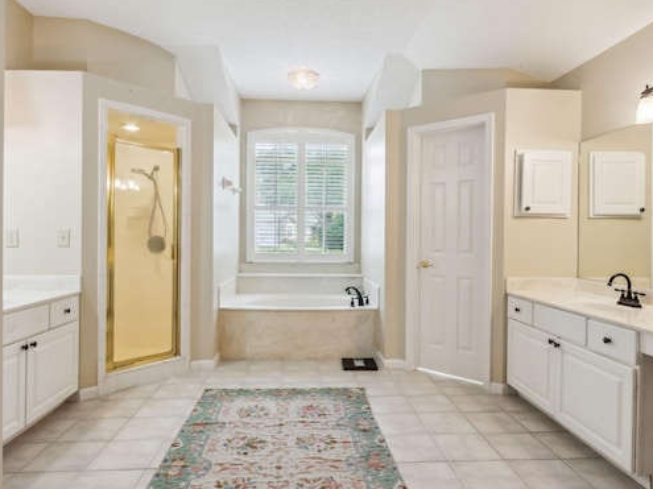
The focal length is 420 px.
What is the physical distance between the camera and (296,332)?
392cm

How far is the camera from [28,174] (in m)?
2.81

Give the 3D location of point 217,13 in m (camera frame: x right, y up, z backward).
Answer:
(-0.80, 1.70, -3.07)

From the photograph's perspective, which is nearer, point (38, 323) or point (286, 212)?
point (38, 323)

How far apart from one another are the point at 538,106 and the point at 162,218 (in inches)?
121

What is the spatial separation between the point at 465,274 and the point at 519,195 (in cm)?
73

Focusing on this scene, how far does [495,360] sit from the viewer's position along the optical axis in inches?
123

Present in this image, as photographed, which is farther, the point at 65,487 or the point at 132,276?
the point at 132,276

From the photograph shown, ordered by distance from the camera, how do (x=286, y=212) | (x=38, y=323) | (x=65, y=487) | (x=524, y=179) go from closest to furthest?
(x=65, y=487), (x=38, y=323), (x=524, y=179), (x=286, y=212)

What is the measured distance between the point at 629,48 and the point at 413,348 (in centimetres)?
268

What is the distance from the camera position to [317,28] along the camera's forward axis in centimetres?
329

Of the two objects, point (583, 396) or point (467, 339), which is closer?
point (583, 396)

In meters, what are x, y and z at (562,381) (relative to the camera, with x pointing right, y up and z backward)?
(1.34, -0.78, -2.35)

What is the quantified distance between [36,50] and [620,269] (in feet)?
14.4

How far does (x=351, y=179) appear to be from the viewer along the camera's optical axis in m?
5.36

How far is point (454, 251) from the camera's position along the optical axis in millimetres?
3408

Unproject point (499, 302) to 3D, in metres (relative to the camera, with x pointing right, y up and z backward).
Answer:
(1.30, -0.44, -3.11)

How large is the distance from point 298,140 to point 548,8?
10.5ft

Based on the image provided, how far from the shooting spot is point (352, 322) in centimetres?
397

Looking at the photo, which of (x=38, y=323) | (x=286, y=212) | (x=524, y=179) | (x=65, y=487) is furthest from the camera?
(x=286, y=212)

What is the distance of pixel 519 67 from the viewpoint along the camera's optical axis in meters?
3.41

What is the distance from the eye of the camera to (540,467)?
2118 millimetres

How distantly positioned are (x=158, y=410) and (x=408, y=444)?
1.63 metres
